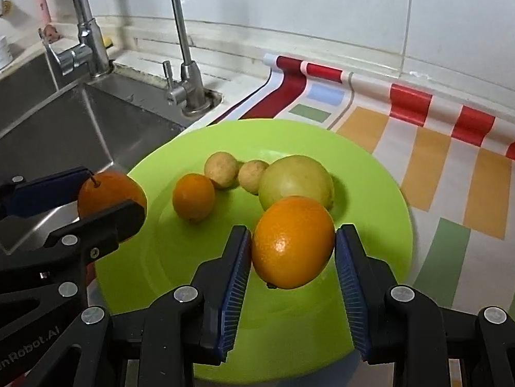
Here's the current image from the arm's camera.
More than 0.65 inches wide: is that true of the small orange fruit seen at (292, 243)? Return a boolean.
true
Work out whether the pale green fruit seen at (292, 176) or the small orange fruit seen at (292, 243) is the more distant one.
the pale green fruit
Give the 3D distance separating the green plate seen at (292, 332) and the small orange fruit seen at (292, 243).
3.2 inches
